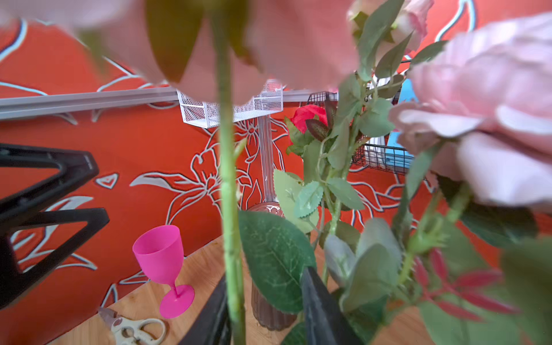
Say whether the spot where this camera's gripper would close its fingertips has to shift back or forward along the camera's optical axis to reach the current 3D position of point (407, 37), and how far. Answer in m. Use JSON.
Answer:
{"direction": "forward", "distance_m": 0.050}

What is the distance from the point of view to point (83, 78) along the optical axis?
39.0 centimetres

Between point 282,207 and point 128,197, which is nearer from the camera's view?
point 282,207

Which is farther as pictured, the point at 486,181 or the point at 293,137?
the point at 293,137

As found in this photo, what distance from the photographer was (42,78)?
0.35 metres

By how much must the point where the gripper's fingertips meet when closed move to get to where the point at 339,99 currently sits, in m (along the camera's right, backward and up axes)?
(0.054, -0.051, 0.098)

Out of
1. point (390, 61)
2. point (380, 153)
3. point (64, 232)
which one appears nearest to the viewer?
point (390, 61)

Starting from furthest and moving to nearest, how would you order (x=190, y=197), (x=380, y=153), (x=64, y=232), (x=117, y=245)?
(x=190, y=197)
(x=117, y=245)
(x=64, y=232)
(x=380, y=153)

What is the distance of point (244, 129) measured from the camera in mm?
689

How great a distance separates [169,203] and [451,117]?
24.25 inches

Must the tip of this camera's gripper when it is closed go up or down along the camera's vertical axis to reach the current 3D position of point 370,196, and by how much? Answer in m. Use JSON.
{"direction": "down", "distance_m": 0.026}

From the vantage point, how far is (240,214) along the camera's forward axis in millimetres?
90

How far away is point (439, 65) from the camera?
0.07 meters

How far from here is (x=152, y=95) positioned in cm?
46.4

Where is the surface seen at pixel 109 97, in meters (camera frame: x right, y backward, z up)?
(-0.340, -0.409, 0.137)

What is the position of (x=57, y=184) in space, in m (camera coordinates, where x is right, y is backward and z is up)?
(-0.112, -0.101, -0.009)

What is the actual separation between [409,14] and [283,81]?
138mm

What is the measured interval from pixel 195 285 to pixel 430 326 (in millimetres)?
513

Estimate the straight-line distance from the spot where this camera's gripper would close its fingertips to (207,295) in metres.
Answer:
0.45

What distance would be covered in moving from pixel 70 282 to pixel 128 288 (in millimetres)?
127

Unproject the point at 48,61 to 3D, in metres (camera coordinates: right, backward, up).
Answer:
(-0.407, -0.354, 0.182)

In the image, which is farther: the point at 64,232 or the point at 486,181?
the point at 64,232

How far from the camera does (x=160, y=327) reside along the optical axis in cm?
39.4

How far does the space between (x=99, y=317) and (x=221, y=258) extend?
0.28m

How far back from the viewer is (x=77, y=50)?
14.86 inches

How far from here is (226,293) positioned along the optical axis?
0.245 ft

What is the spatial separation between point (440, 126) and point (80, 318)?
739mm
